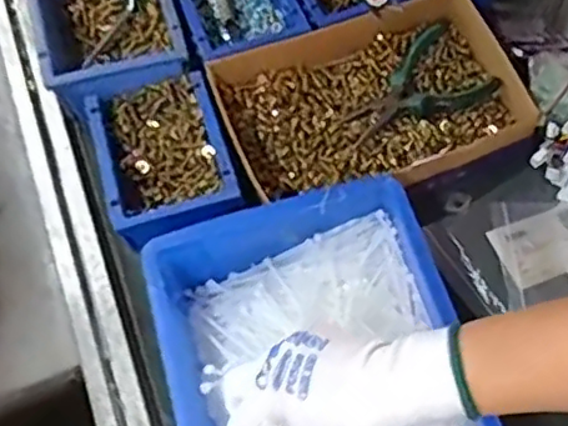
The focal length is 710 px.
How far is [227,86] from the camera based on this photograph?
27.82 inches

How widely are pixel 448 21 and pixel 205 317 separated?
0.388 m

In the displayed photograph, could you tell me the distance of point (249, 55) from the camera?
2.323 ft

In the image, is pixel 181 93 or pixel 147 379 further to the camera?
pixel 181 93

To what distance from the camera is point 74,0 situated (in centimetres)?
80.1

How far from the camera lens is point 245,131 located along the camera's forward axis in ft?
2.276

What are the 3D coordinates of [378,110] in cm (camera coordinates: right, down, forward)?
(9.1, -9.6, 67.5)

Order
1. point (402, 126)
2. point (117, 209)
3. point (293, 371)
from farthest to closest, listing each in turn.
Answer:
point (402, 126) → point (117, 209) → point (293, 371)

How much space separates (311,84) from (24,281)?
0.315m

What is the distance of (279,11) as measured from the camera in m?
0.746

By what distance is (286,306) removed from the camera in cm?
56.7

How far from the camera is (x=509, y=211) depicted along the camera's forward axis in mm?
623

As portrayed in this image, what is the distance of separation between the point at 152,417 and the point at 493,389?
0.327m

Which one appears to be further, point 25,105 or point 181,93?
point 25,105

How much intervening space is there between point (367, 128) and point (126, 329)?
278 millimetres

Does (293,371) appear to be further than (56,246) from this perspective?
No

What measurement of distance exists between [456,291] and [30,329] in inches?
14.48

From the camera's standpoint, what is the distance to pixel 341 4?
2.490 ft

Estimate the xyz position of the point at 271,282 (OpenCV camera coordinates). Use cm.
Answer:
(-0.7, 5.8, 59.4)

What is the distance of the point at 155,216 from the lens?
596 mm

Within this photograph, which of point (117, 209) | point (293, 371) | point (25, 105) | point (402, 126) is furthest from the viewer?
point (25, 105)

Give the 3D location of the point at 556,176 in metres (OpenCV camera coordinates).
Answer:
(0.255, -0.036, 0.633)

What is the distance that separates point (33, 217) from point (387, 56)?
0.366m
